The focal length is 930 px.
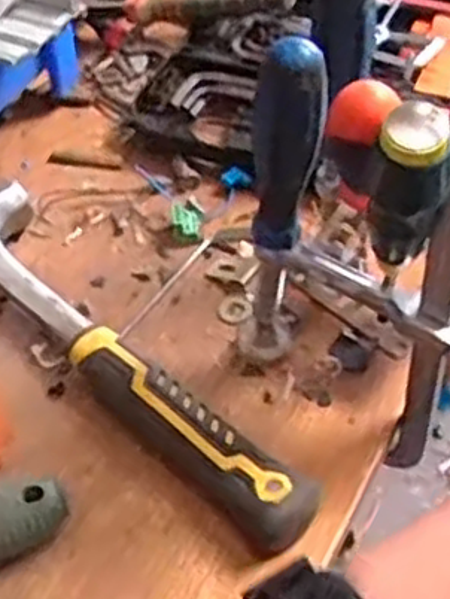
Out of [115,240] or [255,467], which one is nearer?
[255,467]

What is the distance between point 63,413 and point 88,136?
0.244m

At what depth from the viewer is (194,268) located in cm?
56.4

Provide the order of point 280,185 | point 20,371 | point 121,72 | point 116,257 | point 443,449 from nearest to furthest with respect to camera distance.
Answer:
1. point 280,185
2. point 20,371
3. point 116,257
4. point 121,72
5. point 443,449

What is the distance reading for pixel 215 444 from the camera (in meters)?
0.453

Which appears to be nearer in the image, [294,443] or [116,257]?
[294,443]

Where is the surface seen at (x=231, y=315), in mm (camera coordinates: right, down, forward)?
(4, 9, 537)

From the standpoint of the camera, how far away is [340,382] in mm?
501

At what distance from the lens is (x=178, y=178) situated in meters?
0.615

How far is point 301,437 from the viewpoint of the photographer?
480 mm

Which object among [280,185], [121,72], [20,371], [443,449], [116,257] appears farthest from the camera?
[443,449]

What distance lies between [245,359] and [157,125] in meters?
0.208

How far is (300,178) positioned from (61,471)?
0.187 metres

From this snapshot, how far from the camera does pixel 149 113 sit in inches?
25.71

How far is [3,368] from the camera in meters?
0.515

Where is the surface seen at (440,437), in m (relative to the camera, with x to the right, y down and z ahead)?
(0.286, 0.182, 1.274)

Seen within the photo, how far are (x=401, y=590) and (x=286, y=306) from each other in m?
0.294

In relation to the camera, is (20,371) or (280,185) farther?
(20,371)

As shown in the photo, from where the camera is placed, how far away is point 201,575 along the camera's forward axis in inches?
17.01

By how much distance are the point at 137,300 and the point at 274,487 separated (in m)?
0.163

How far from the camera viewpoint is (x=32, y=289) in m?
0.538

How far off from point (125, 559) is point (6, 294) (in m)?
0.183

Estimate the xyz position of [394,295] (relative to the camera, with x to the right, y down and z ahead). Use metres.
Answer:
(0.079, -0.002, 0.442)
